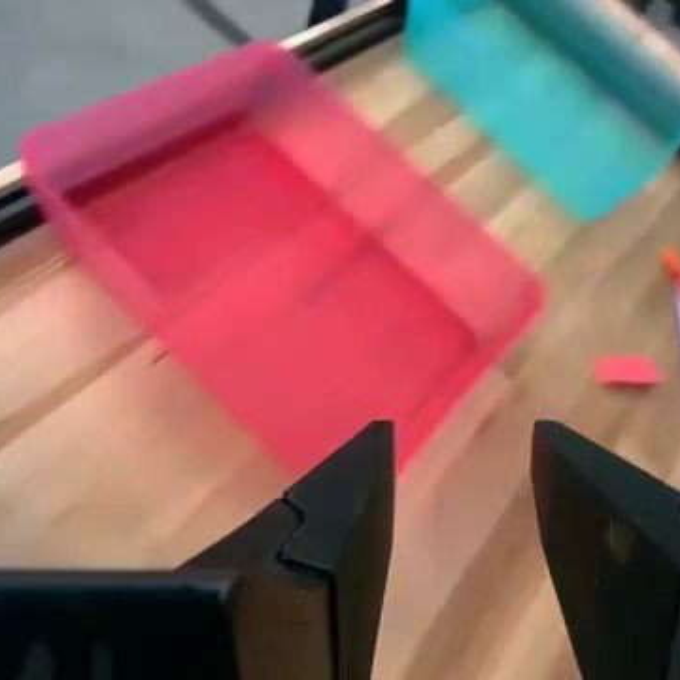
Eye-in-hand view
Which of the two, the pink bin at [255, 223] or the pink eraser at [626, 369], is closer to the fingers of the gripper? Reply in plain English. When the pink bin at [255, 223] and the pink eraser at [626, 369] are compared by distance to the fingertips, the closer is the pink bin.
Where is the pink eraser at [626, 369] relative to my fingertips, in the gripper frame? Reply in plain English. The TCP reaches the pink eraser at [626, 369] after a tool-frame translation of 149 mm to the right, 122 mm down and 341 mm forward.
